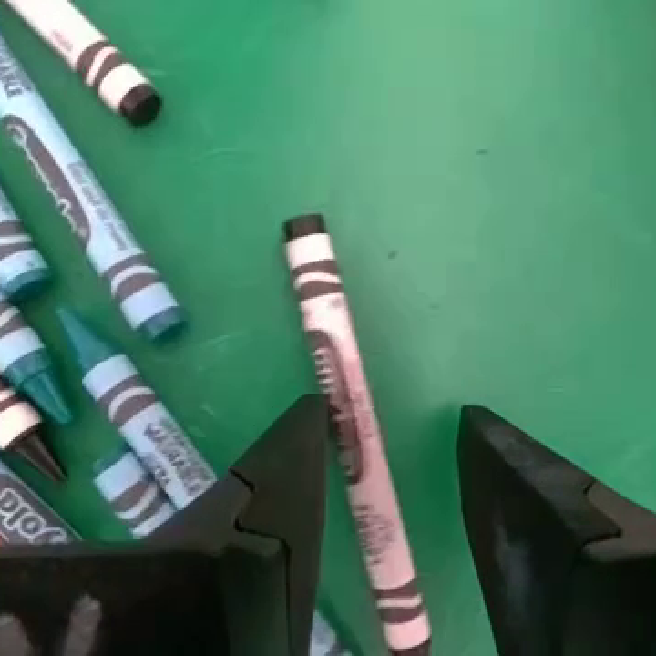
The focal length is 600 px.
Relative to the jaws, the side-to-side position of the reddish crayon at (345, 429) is 0.9 cm left.
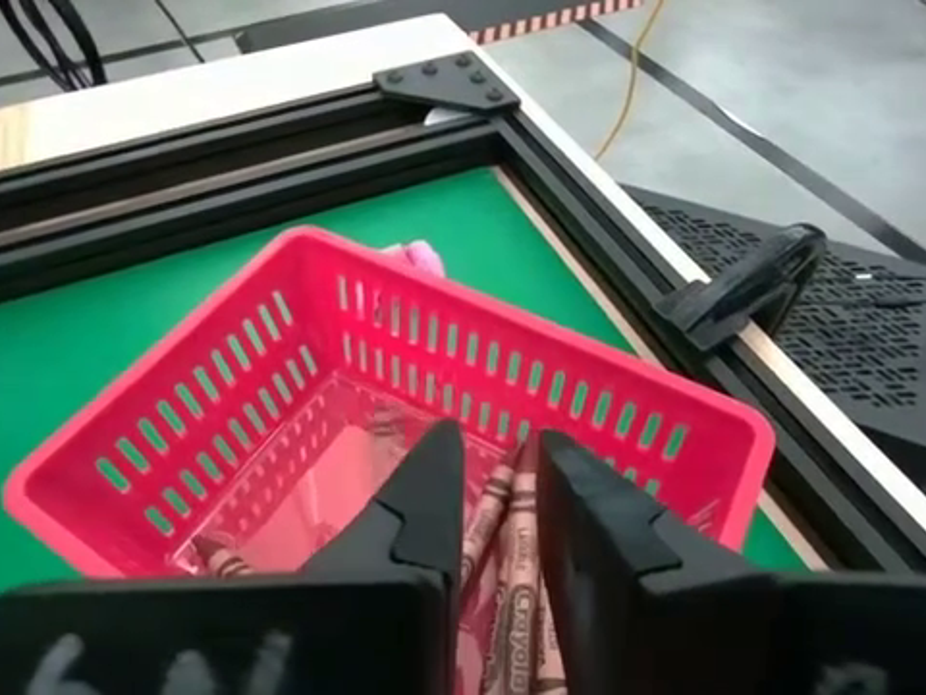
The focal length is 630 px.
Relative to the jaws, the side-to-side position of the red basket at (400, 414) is 2.6 cm left.
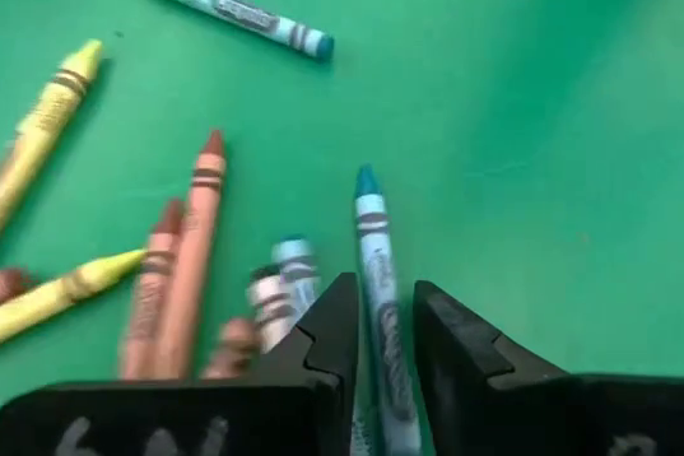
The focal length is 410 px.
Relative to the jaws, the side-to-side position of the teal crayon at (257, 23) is 4.2 cm left.
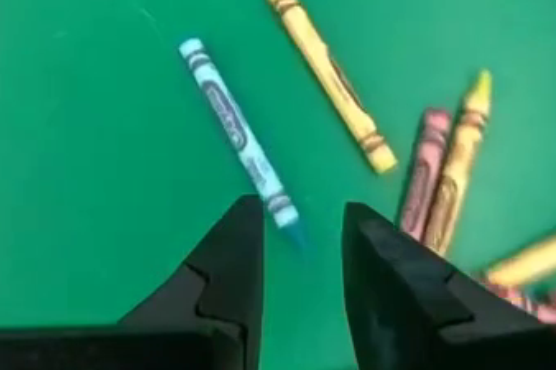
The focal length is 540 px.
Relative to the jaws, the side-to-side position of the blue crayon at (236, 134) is 1.7 cm left.
